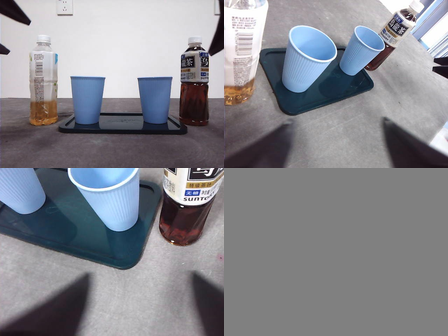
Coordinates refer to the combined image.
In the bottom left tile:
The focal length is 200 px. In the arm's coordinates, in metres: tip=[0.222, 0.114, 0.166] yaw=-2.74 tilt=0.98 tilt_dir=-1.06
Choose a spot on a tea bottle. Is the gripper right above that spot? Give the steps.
Tea bottle: pixel (196, 187)
Going straight down, the gripper lands at: (157, 321)
Error right in the picture ~ 0.049 m
Error up in the picture ~ 0.092 m
Picture right, in the arm's axes = (cos(yaw), sin(yaw)) = (cos(-2.74), sin(-2.74)) = (-0.920, -0.391)
Picture up, in the arm's axes = (-sin(yaw), cos(yaw)) = (0.391, -0.920)
Move = error right * picture right + error up * picture up = 0.049 * (-0.920, -0.391) + 0.092 * (0.391, -0.920) = (-0.009, -0.104) m
Target = tip + move = (0.222, 0.114) + (-0.009, -0.104) = (0.213, 0.010) m
Length of the move = sqrt((-0.009)**2 + (-0.104)**2) = 0.104 m
Lined up (within 0.02 m)? 0.104 >= 0.02, so no
